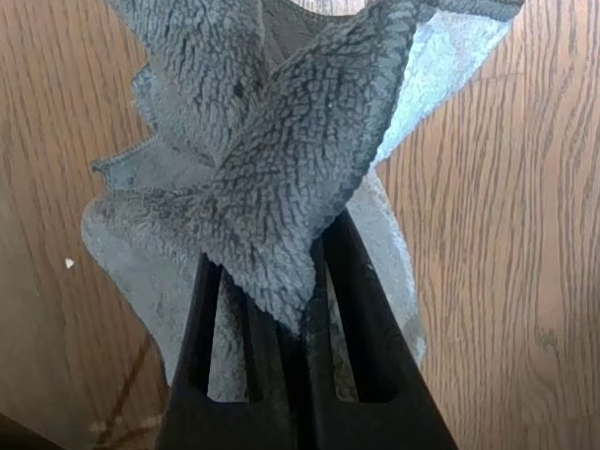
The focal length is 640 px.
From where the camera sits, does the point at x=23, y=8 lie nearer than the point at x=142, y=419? Yes
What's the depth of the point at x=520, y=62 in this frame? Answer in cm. 45.8 centimetres
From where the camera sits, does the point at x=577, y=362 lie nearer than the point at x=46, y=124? No
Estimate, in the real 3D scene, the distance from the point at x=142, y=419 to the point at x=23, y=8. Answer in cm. 34.6 centimetres
